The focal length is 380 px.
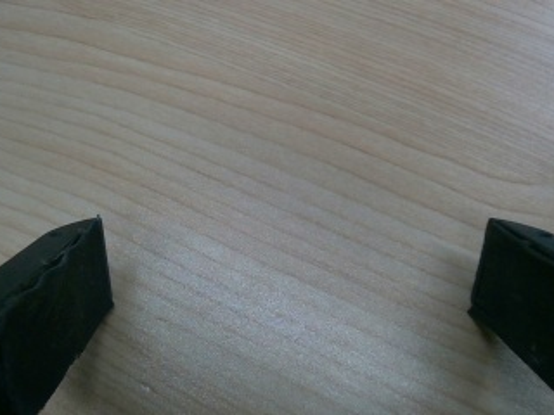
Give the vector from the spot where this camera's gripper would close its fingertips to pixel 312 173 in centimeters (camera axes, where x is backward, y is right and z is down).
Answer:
(-0.1, 0.8, -1.7)

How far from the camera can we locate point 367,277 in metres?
0.101

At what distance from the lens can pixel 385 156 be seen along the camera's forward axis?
11.7cm

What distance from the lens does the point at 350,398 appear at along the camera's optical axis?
88mm

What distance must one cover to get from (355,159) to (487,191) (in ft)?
0.128

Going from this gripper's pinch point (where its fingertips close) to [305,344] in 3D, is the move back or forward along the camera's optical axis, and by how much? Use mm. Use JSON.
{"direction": "back", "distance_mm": 20}

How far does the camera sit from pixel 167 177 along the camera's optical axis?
0.366 feet

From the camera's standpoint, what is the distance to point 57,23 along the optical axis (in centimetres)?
14.0

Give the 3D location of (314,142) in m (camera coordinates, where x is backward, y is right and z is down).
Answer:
(-0.119, 0.011, -0.020)

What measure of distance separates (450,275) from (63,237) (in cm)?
9.4

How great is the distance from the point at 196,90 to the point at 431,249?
8.9 cm

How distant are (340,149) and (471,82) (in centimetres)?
5.6

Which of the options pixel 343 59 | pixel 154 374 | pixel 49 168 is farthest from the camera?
pixel 343 59

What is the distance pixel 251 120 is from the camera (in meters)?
0.122

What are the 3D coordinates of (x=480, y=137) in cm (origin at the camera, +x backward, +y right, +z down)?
(-12.2, 6.4, -2.2)

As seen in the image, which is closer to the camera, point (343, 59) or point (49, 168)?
point (49, 168)

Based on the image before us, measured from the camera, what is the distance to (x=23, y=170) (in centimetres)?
11.1

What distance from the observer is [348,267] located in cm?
10.2

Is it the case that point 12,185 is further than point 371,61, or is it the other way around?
point 371,61

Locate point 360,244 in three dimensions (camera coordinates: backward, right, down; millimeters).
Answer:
(-104, 23, 10)

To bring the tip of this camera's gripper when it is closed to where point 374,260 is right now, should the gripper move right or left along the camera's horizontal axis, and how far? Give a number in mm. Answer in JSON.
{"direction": "right", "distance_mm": 23}

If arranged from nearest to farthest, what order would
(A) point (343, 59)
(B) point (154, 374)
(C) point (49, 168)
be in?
1. (B) point (154, 374)
2. (C) point (49, 168)
3. (A) point (343, 59)

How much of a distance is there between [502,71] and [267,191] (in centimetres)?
9.5

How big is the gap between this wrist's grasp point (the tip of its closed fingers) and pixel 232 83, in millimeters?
55

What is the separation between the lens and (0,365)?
2.04 inches

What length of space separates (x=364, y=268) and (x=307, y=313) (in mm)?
20

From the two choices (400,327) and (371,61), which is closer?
(400,327)
